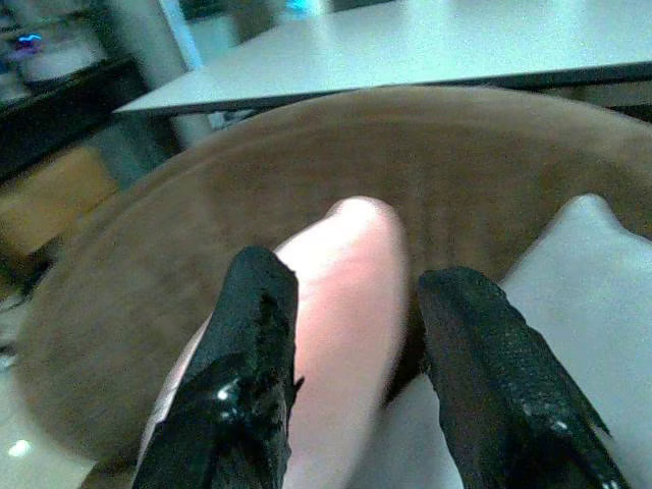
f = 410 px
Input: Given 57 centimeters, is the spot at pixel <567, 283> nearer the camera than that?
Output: yep
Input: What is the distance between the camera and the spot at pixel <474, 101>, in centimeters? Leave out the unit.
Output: 47.2
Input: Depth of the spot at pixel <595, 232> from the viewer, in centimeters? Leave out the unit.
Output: 31.5
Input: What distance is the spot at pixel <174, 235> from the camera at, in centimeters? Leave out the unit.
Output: 56.1
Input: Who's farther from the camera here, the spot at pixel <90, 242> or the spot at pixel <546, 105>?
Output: spot at pixel <90, 242>
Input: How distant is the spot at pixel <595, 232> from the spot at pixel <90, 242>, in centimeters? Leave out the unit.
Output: 57.0
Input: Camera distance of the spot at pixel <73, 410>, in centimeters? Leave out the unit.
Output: 52.8
